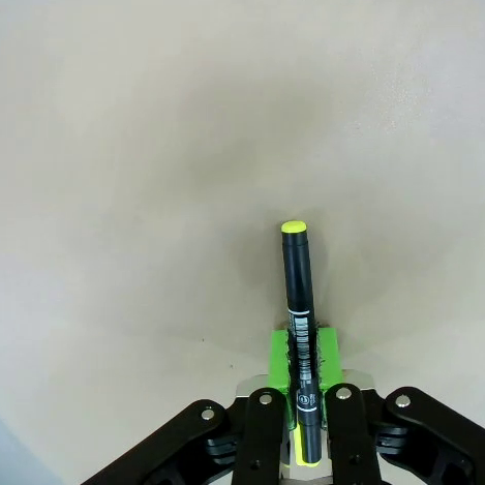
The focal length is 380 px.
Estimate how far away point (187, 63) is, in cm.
12.5
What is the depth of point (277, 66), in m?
0.125
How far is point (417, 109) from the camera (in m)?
0.126
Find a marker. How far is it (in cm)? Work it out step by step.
Pixel: (304, 376)
Edges: (290, 343), (316, 342)
Size in the image = sqrt((316 - 290)**2 + (343 - 342)**2) = 26 px
True size ~ 1.0 cm
Distance from the camera = focal length * true size / size in the image = 380 * 1.0 / 26 = 14.6 cm
